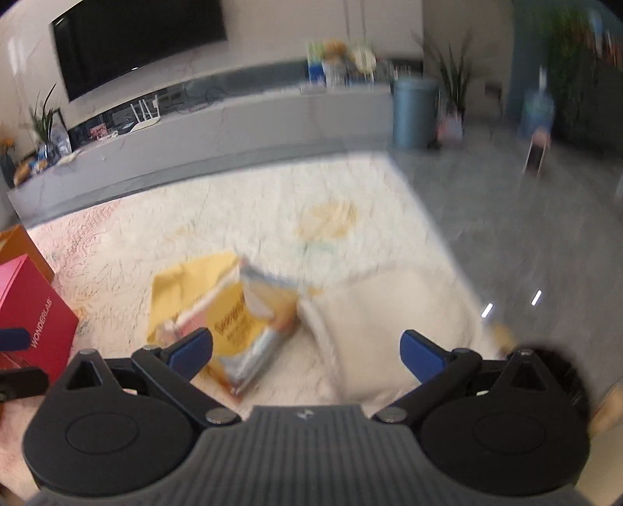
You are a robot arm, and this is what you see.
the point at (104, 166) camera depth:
1.52 meters.
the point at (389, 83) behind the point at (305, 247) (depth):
1.03 meters.
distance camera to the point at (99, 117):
1.48 meters.
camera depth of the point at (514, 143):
1.52 meters.
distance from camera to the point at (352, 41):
1.35 meters.
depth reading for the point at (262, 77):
1.51 meters.
